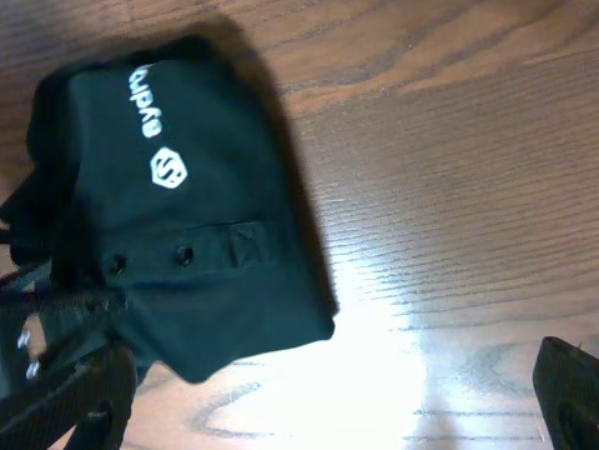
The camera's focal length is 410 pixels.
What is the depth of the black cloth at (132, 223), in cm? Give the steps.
Actual size ≈ 16.5 cm
Opposite edges: (48, 252), (287, 172)
Size in pixels = √((287 − 48)² + (252 − 172)²) = 252 px
Distance from the camera = focal length × actual size ÷ size in pixels = 410 × 16.5 ÷ 252 = 26.8 cm
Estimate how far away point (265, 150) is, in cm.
25.7
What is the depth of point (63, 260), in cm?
26.1
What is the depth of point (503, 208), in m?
0.26
